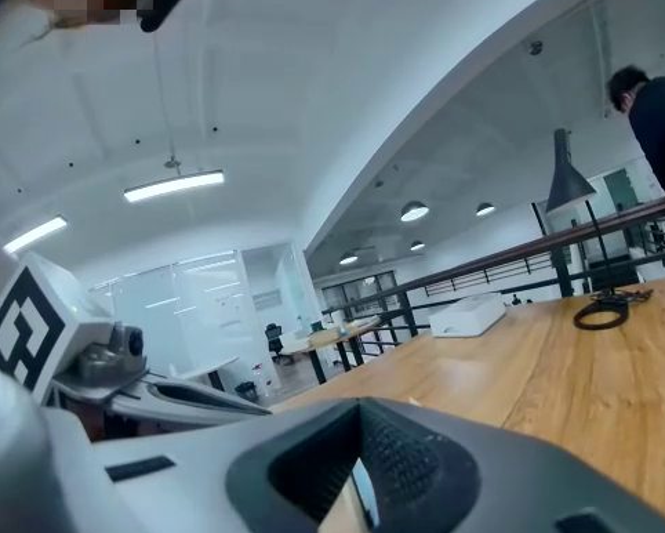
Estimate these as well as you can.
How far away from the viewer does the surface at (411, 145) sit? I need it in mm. 3234 millimetres.
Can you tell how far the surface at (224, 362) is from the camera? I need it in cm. Depth: 249.8 centimetres.
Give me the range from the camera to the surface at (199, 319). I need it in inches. 112.6 inches from the camera.
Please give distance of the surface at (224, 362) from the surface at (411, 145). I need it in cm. Around 444.1 centimetres, point to point.
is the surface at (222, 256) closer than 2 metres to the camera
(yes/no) No.
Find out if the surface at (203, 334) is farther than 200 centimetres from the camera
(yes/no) Yes.
